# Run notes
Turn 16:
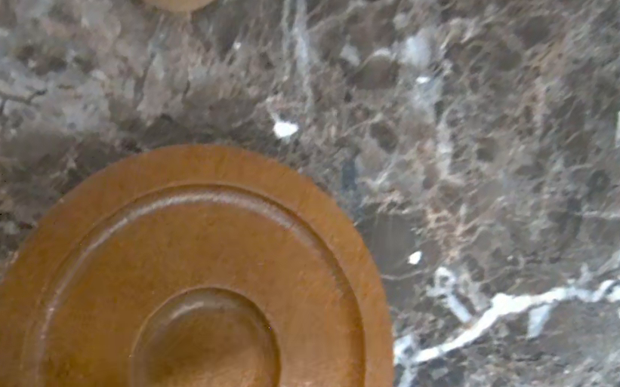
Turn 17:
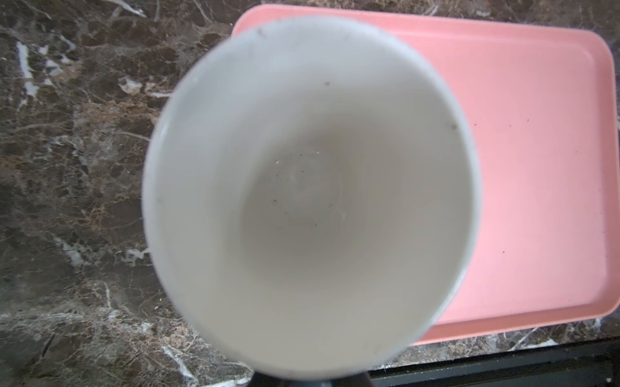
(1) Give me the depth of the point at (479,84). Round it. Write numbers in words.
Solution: Eight inches.
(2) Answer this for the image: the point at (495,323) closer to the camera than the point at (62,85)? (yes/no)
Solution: No.
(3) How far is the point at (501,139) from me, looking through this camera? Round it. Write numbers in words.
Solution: Eight inches.
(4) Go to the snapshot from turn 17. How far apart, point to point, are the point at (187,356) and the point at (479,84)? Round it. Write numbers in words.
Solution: Fourteen inches.
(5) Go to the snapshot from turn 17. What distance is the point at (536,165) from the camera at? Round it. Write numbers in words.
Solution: Nine inches.
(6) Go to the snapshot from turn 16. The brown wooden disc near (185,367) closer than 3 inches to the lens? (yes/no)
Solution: No.
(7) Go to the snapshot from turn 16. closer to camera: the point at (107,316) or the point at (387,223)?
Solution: The point at (107,316).
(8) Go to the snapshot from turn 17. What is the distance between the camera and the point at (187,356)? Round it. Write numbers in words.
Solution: Seven inches.
